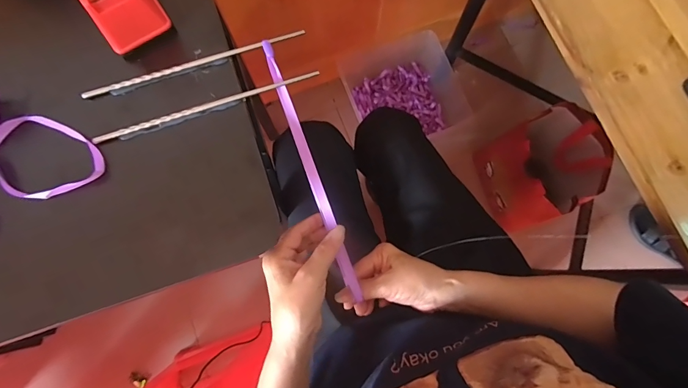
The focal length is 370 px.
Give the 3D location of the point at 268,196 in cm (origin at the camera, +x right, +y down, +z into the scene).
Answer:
(-7.0, 0.2, 34.3)

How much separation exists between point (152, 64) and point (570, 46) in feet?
1.45

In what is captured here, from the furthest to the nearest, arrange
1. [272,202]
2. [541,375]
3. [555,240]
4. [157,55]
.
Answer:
[555,240]
[157,55]
[272,202]
[541,375]

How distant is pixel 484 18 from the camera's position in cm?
122.3

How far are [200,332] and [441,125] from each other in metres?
0.96

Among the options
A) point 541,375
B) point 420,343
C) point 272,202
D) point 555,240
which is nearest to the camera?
point 541,375

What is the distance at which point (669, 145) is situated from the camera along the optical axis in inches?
14.81

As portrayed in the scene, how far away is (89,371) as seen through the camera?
1.10m

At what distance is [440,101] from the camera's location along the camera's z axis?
1160 mm

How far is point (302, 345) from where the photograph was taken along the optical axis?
35.2cm

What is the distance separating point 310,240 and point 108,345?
1.05 metres

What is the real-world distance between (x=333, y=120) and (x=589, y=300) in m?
0.93

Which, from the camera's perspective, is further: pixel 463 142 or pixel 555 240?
pixel 463 142

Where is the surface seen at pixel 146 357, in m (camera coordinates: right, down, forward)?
(-0.599, 0.496, 1.126)

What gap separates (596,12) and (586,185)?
2.056ft

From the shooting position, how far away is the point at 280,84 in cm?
37.5

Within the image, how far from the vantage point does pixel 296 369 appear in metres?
0.35

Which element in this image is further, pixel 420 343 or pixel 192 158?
pixel 420 343

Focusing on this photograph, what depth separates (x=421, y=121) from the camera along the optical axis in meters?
1.13

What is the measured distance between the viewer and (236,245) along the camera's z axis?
330 millimetres

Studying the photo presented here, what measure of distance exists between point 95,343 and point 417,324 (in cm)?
112.5

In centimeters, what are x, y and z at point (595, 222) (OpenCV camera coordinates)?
(77.6, 8.8, 114.4)

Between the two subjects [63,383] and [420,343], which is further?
[63,383]
